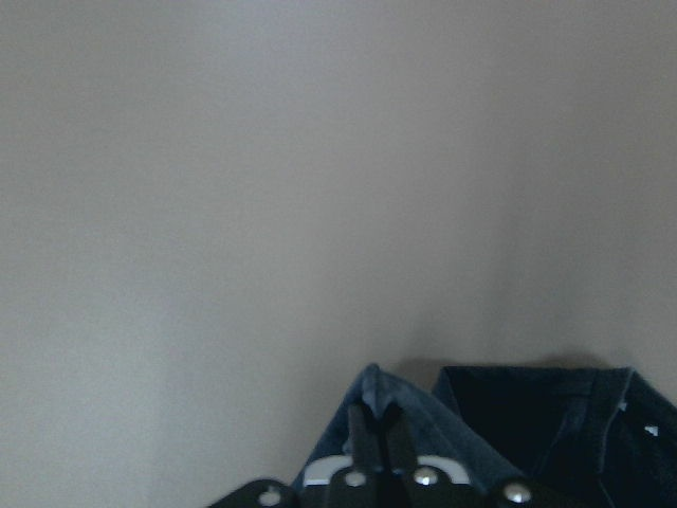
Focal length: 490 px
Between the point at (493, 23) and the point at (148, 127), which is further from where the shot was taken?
point at (493, 23)
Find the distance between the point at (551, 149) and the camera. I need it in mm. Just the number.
373
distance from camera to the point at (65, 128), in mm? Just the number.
321
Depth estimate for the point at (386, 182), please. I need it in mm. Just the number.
350
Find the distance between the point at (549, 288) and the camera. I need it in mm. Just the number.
354
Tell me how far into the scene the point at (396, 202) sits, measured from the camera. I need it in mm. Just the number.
349
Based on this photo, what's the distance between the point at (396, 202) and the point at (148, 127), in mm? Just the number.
175
